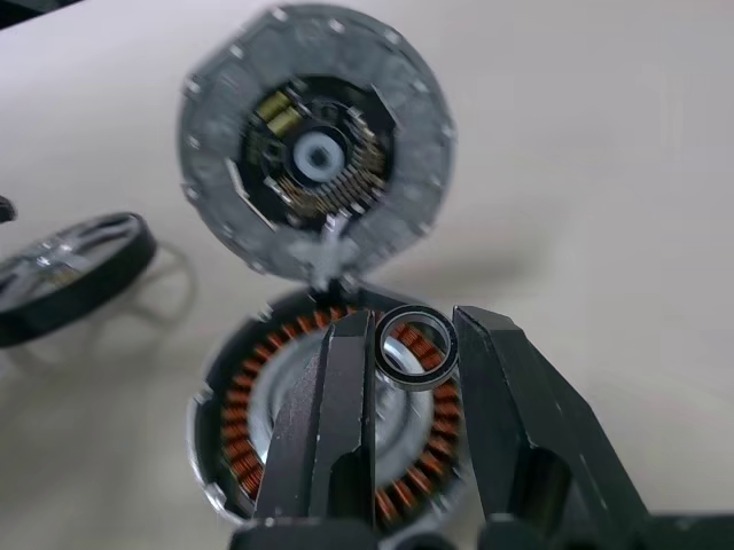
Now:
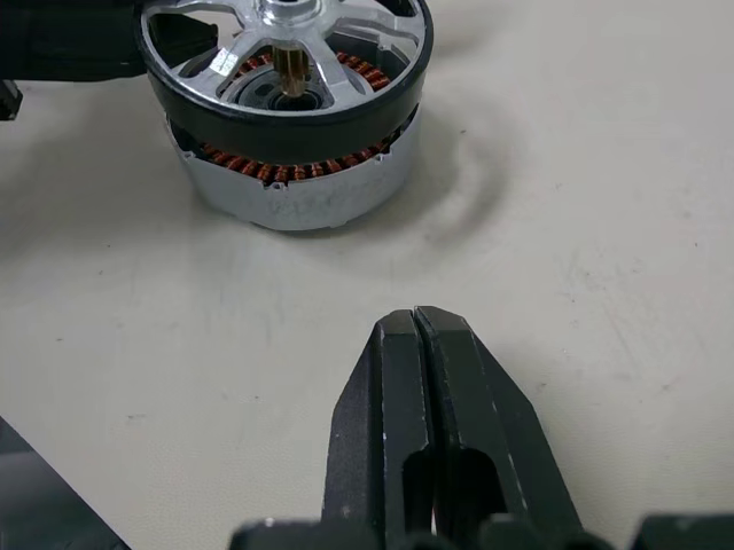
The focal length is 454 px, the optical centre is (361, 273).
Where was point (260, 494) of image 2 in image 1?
out of view
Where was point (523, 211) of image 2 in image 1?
hidden
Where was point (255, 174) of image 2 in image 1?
hidden
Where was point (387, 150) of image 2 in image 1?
[451, 493]
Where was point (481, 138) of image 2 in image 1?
hidden
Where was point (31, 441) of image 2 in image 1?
out of view
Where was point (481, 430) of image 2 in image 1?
on the gripper
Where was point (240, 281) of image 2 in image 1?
out of view
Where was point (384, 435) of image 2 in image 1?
on the gripper
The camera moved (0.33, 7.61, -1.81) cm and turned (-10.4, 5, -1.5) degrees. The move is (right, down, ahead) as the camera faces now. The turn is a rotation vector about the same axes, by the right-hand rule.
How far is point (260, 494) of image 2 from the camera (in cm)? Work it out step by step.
Match in image 1: out of view, so can't triangulate
Estimated depth ≈ 12.0 cm
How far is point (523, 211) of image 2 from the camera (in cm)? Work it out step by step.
Match in image 1: hidden, so can't triangulate
Estimated depth ≈ 17.1 cm
